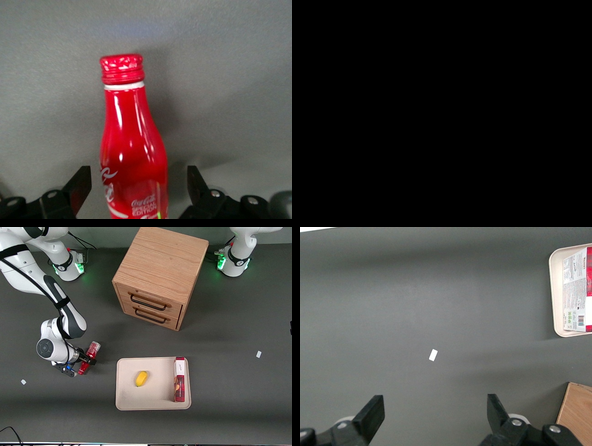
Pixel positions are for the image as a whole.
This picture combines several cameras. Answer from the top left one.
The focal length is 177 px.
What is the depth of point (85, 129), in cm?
16.5
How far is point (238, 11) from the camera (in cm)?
13.2
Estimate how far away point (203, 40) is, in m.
0.138
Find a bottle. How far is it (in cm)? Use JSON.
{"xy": [131, 141], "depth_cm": 11.7}
